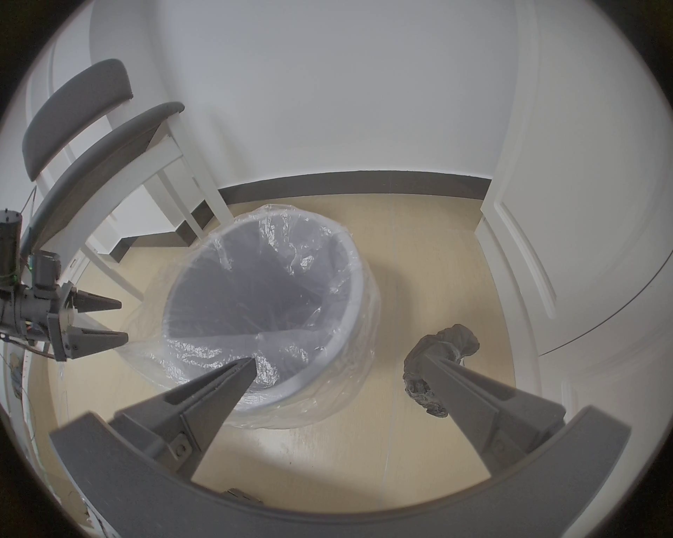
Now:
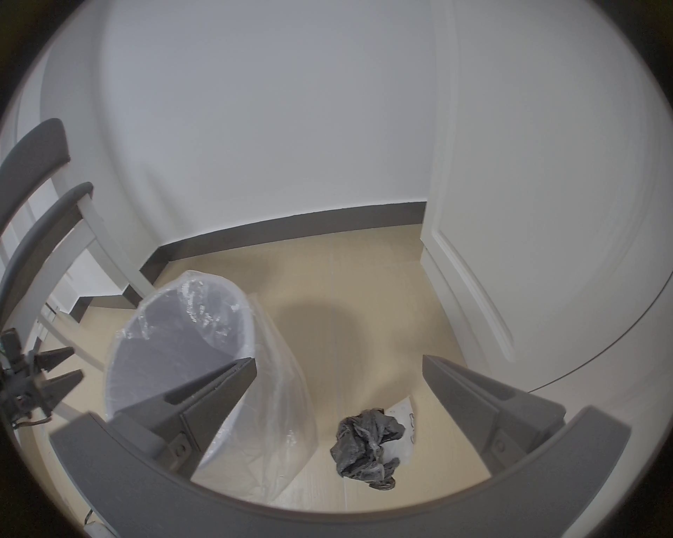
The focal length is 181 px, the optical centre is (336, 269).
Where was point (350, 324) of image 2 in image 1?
[410, 273]
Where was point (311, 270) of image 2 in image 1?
[373, 223]
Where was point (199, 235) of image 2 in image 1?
[259, 181]
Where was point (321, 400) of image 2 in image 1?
[380, 335]
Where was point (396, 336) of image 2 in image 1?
[450, 291]
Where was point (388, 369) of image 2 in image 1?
[441, 317]
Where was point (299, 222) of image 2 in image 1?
[362, 178]
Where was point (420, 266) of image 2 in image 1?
[474, 236]
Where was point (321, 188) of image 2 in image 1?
[390, 148]
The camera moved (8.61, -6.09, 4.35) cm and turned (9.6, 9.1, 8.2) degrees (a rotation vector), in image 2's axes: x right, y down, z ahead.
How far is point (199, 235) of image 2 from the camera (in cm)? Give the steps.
In image 1: (259, 181)
Lens distortion: too large to triangulate
Depth by eye ≈ 61.9 cm
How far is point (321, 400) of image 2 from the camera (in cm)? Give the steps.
In image 1: (380, 335)
Lens distortion: too large to triangulate
Depth by eye ≈ 29.2 cm
